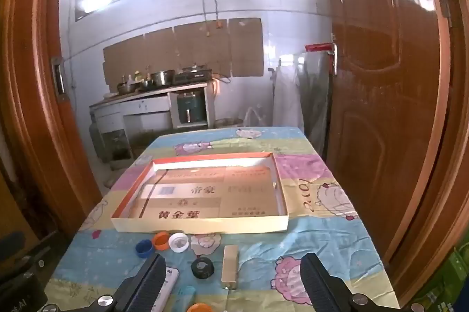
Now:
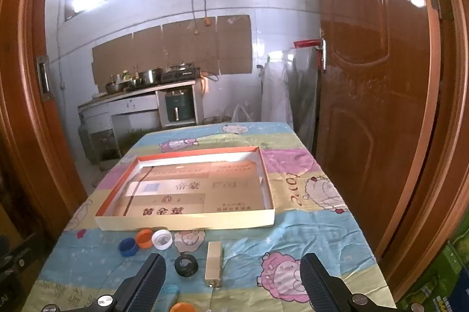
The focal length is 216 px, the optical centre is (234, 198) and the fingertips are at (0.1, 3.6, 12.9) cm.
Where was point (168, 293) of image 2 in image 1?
[185, 294]
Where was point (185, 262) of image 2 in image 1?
[202, 265]
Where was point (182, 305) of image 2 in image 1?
[199, 305]
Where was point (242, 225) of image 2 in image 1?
[256, 230]
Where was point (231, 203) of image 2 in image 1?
[246, 207]
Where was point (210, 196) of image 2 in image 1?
[226, 200]
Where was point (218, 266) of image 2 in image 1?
[233, 269]
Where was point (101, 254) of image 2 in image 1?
[118, 254]
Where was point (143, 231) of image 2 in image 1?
[160, 233]
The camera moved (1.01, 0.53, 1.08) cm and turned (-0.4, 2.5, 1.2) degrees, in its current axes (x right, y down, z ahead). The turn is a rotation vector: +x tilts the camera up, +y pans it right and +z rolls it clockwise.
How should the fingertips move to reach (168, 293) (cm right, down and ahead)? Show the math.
Same point in image 1: (185, 294)
Lens distortion: too large to triangulate
Depth ≈ 22.8 cm
Right of the camera ≈ -7.8 cm
Down from the camera ≈ 11.2 cm
From the fingertips = (right, down, depth) − fingertips = (-7.8, 11.2, 22.8) − (0.1, 3.6, 12.9) = (-7.9, 7.6, 9.9) cm
If I closed now, would that point be between the fingertips? no
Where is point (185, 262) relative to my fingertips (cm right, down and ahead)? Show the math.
Same point in image 1: (202, 265)
Lens distortion: small
With the camera's turn undone = (202, 265) rotated by (0.4, -2.5, -1.2) degrees = (194, 265)
Parallax in x = 194 − 185 = 9 px, too small to triangulate
Depth ≈ 26.0 cm
Right of the camera ≈ -6.3 cm
Down from the camera ≈ 8.1 cm
From the fingertips = (right, down, depth) − fingertips = (-6.3, 8.1, 26.0) − (0.1, 3.6, 12.9) = (-6.4, 4.5, 13.1) cm
If I closed now, would that point be between the fingertips? no
